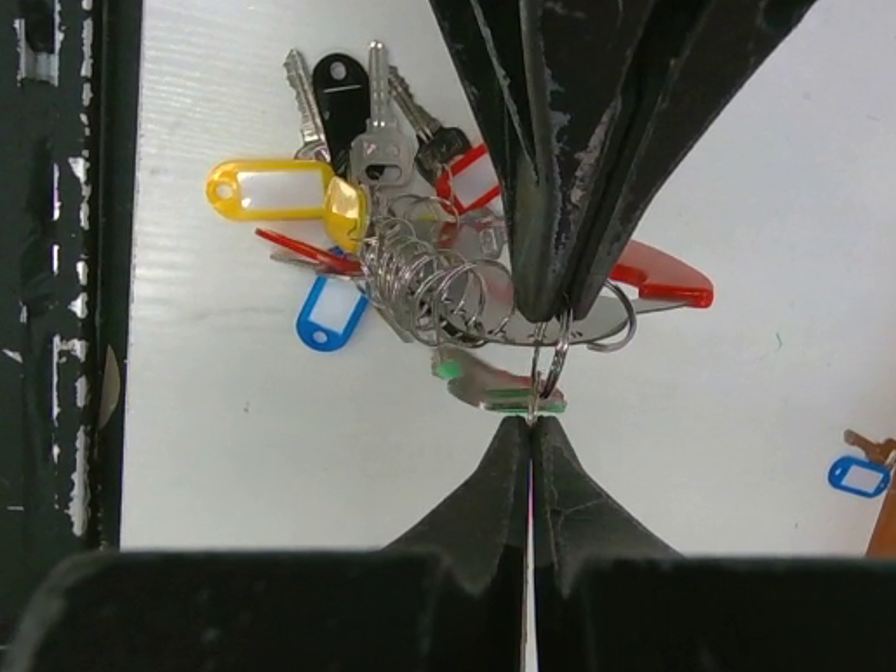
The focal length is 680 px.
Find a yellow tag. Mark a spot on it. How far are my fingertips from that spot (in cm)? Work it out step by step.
Where the fingertips would meet: at (532, 429), depth ≈ 14.9 cm
Yellow tag: at (249, 192), depth ≈ 25.5 cm
Forward = object depth - fingertip depth = 25.5 - 14.9 = 10.6 cm
Right of the fingertips ≈ -10.8 cm
Down from the fingertips ≈ -7.7 cm
Straight-line distance = √(forward² + right² + down²) = √(10.6² + (-10.8)² + (-7.7)²) = 17.0 cm
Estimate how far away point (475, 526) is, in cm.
8.6
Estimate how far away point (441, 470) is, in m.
0.320
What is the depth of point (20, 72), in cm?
22.0
